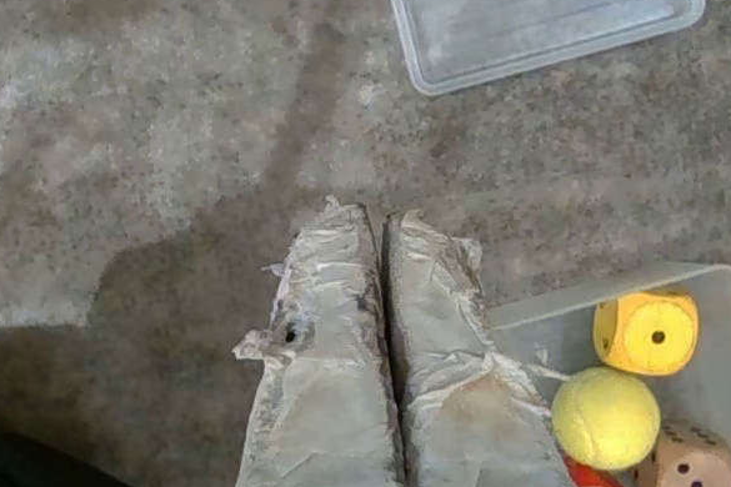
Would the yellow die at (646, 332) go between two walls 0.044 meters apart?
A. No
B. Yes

A

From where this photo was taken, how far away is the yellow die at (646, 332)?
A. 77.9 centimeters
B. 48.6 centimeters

B

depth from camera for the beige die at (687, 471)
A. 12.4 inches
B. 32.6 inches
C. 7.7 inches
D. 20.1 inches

D

